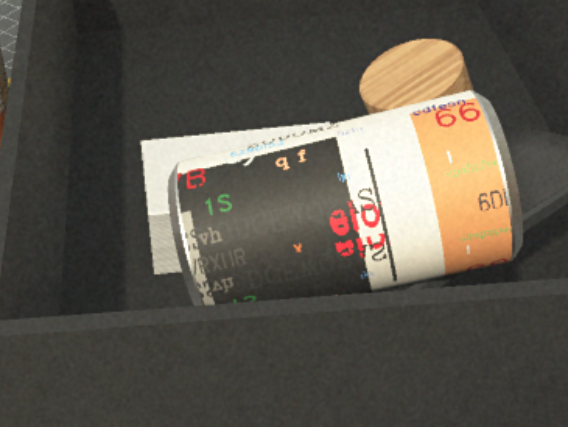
The real-world distance between the can at x=349, y=206 and the spot at pixel x=354, y=98 is approximately 28.0 centimeters.
The real-world distance between the spot at pixel x=206, y=28 and the spot at pixel x=456, y=332 is approximately 40.4 centimeters.
The real-world distance between the spot at pixel x=129, y=183 and the spot at pixel x=137, y=59 is approximately 13.2 centimeters.
The real-world distance between the spot at pixel x=120, y=42 and the spot at pixel x=487, y=11 is approximately 25.5 centimeters.
Between the can at x=349, y=206 and the spot at pixel x=487, y=11, the nearer to the camera turns out to be the can at x=349, y=206.
Looking through the camera, the spot at pixel x=120, y=42 is about 66.0 centimeters away.
In the comparison between the spot at pixel x=129, y=183 and the spot at pixel x=206, y=28, the closer to the camera is the spot at pixel x=129, y=183.
Along the camera's viewing axis, the spot at pixel x=137, y=59 is 64.3 centimeters out.
